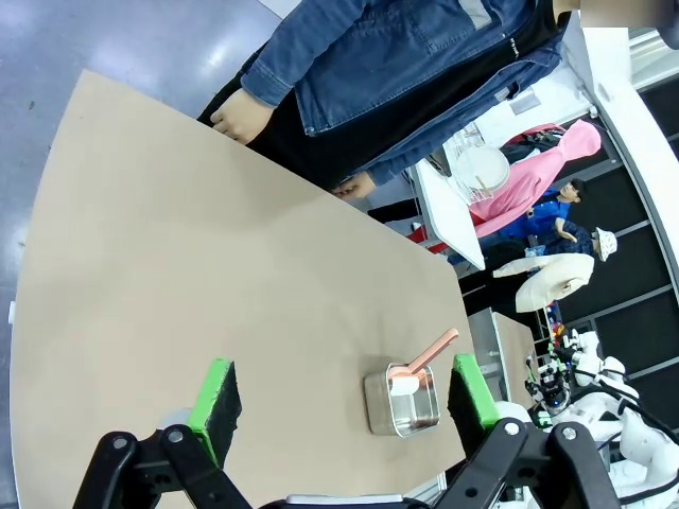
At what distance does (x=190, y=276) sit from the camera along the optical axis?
43.3 centimetres

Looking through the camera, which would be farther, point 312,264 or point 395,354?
point 395,354

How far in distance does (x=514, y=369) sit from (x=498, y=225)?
2.787 feet

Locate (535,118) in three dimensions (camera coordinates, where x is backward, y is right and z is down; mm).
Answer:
(-4613, 2722, -1972)

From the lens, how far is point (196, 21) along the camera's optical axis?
71.28 inches

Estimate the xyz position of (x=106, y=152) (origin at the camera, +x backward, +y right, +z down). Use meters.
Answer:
(-0.382, -0.272, -0.127)

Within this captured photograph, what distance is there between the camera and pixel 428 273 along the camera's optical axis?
1048mm

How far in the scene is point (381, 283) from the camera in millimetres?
807

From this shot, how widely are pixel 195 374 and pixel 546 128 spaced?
2.593 m

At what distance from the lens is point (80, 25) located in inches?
45.45

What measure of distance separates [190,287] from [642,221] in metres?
4.905

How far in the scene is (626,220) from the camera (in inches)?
145.11

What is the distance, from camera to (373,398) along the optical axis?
0.606 m

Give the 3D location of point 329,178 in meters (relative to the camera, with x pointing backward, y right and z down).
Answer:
(-0.737, -0.018, -0.159)

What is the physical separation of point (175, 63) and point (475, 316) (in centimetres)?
206.1

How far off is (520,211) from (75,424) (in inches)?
86.96

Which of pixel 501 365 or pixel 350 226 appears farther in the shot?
pixel 501 365

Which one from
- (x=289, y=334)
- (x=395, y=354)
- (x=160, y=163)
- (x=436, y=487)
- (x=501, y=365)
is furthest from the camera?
(x=501, y=365)

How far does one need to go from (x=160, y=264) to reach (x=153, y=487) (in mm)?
351

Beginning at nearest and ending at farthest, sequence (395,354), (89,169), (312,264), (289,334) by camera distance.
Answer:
(89,169)
(289,334)
(312,264)
(395,354)

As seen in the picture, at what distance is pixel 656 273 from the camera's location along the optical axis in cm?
332.8

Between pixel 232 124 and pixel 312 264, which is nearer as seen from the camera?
pixel 232 124

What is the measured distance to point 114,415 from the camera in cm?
30.1
